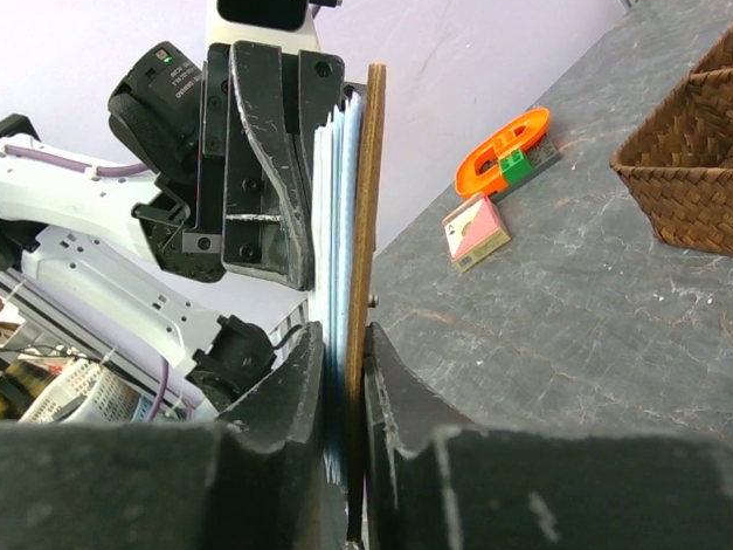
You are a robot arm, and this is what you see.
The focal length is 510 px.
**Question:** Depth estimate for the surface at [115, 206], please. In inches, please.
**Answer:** 14.5

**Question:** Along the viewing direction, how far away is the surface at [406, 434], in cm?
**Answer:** 7.1

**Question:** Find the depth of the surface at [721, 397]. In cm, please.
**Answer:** 28.2

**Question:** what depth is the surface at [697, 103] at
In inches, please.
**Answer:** 15.1

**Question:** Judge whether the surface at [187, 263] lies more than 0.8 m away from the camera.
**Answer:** No

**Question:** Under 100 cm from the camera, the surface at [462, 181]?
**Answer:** Yes

